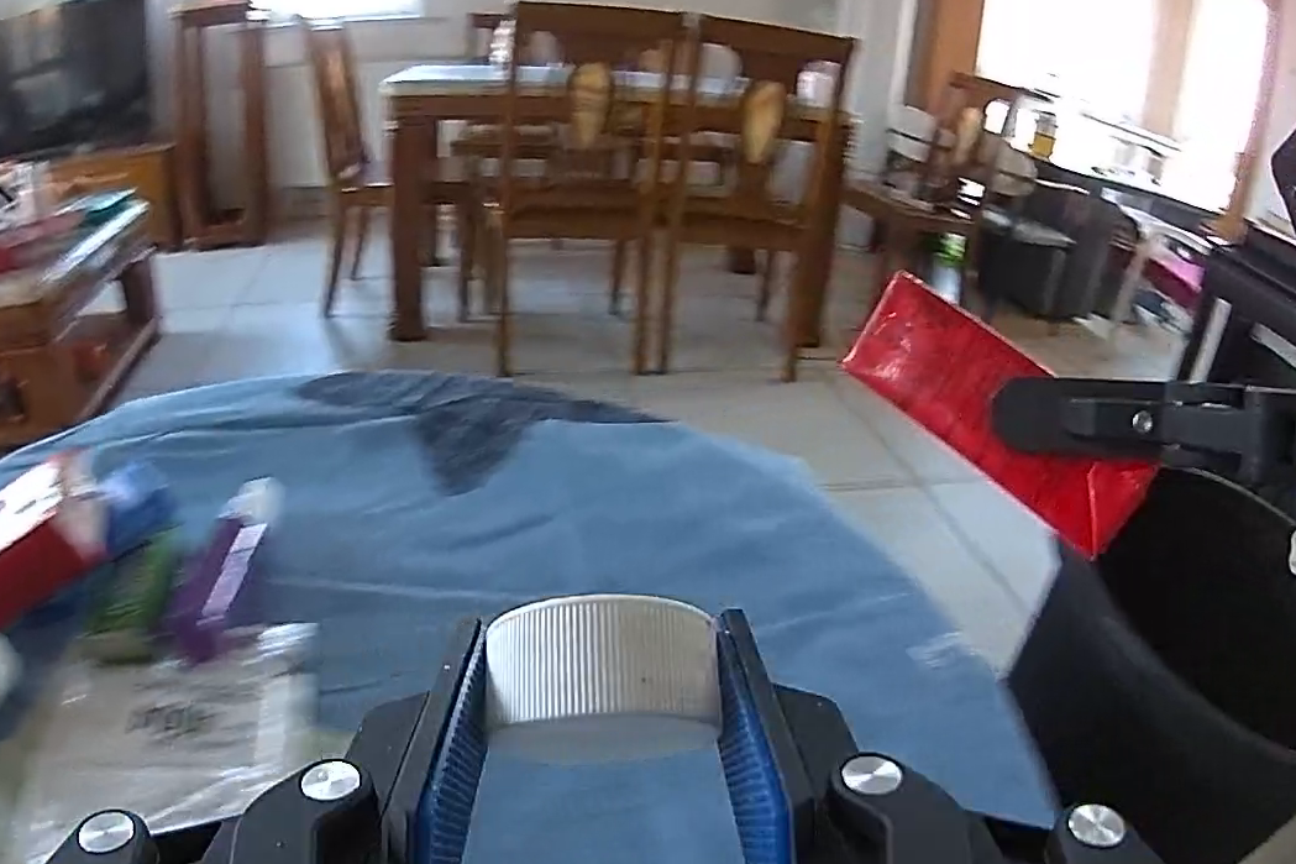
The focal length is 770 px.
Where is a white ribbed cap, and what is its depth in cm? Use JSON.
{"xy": [588, 675], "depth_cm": 10.4}
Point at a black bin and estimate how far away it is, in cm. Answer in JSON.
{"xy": [1164, 681], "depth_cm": 26.7}
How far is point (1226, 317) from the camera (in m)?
1.669
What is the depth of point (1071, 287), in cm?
303.3
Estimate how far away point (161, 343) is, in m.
2.233
